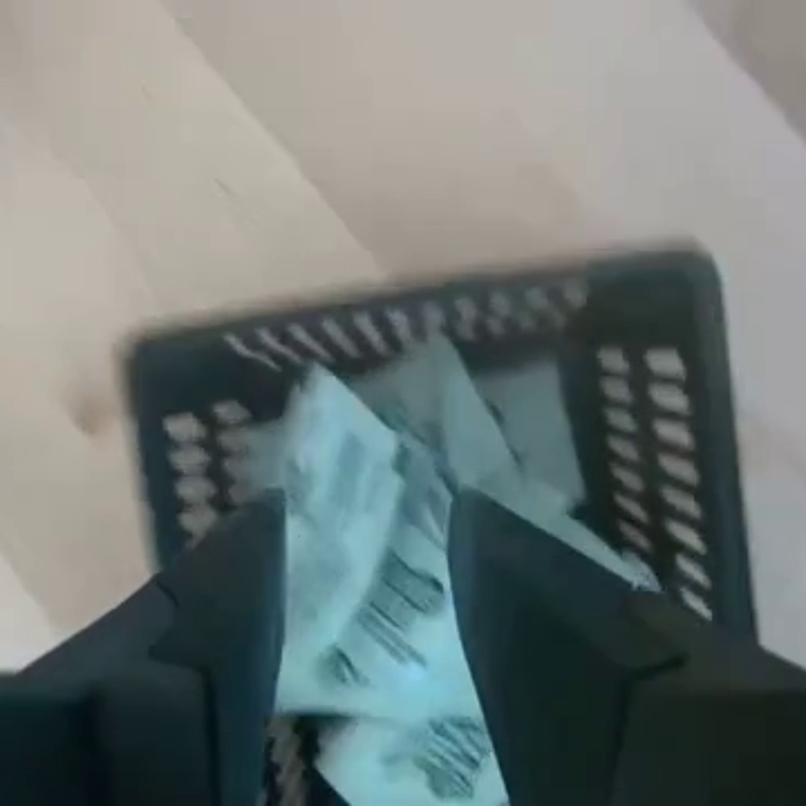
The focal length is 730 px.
How far ahead, along the approach direction, is the black slotted plastic bin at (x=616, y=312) from the gripper fingers? (in inches) Just the number.
2.1

how much do we translate the arm in the plane perpendicular to the gripper's axis to target the black slotted plastic bin
(in inches) Just the number. Count right and up as positive.
+2.2, +0.8

